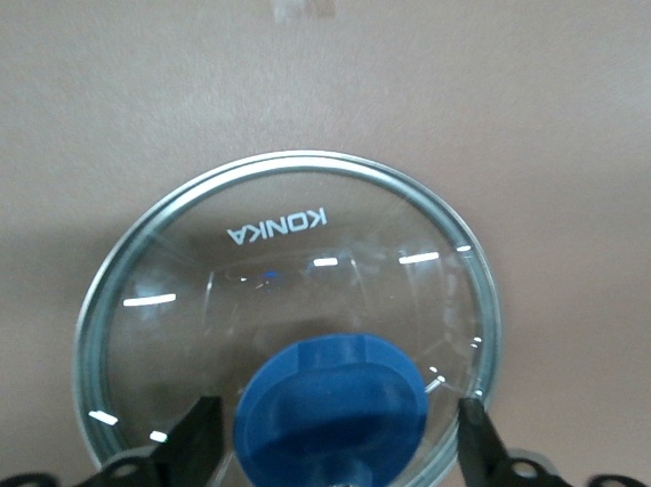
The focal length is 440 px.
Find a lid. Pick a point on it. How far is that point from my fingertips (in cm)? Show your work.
Where the fingertips would meet: at (341, 410), depth ≈ 16.4 cm
Lid: at (318, 258), depth ≈ 18.1 cm
Forward = object depth - fingertip depth = 18.1 - 16.4 = 1.7 cm
Right of the fingertips ≈ -1.0 cm
Down from the fingertips ≈ -5.6 cm
Straight-line distance = √(forward² + right² + down²) = √(1.7² + (-1.0)² + (-5.6)²) = 5.9 cm
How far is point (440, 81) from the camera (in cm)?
18.5
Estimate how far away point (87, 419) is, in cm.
16.2
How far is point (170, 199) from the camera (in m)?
0.163
